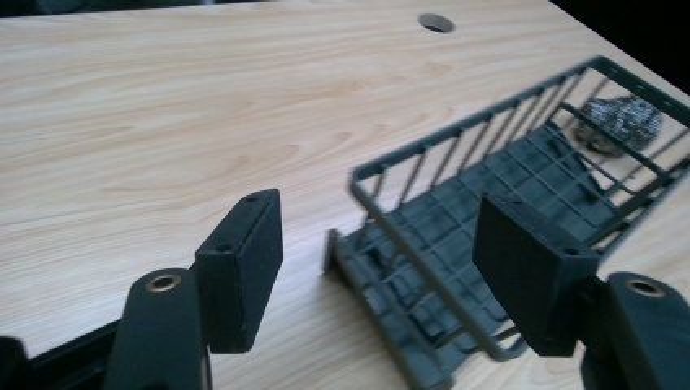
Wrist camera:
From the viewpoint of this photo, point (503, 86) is 39.7 cm away.
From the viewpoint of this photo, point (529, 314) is 7.6 cm away.
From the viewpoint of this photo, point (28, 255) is 21.0 cm away.
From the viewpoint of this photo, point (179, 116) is 29.6 cm away.
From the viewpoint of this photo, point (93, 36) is 33.9 cm away.
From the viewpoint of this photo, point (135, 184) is 25.0 cm away.
